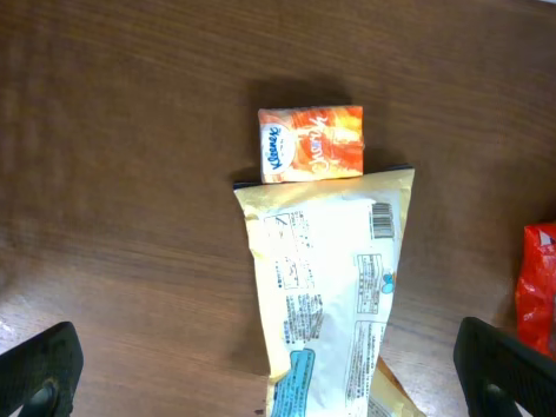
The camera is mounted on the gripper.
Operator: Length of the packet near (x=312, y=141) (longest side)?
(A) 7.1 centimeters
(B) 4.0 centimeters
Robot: (A) 7.1 centimeters
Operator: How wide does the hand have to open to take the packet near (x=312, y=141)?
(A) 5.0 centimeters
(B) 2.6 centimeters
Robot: (A) 5.0 centimeters
